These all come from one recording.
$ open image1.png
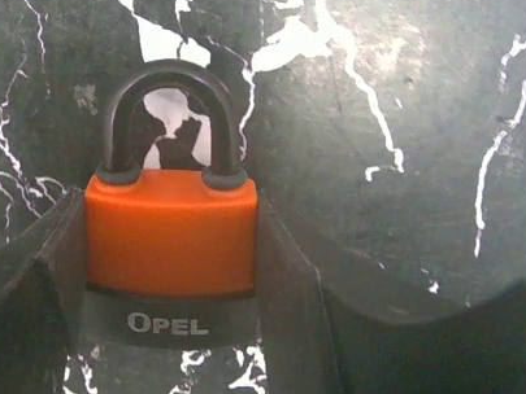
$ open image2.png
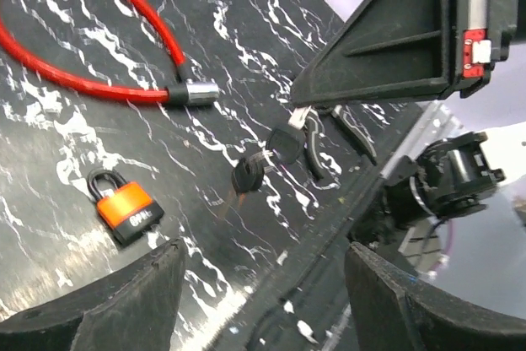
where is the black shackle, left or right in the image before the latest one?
left
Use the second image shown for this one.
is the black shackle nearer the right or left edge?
left
